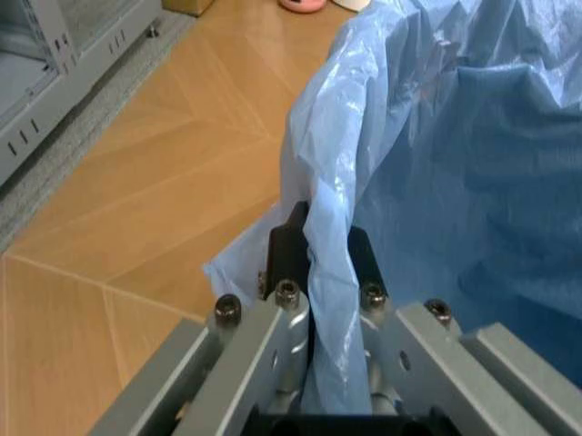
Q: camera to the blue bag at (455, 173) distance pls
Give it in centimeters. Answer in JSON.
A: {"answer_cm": 18.9}
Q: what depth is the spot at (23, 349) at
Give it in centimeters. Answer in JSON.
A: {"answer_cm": 44.8}
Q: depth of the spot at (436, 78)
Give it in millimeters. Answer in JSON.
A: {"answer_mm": 157}
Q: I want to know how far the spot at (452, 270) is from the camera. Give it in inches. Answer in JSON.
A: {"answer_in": 8.5}
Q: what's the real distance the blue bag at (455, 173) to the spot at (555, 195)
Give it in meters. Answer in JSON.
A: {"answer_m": 0.052}
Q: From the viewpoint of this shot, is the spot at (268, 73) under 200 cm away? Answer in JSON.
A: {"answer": true}
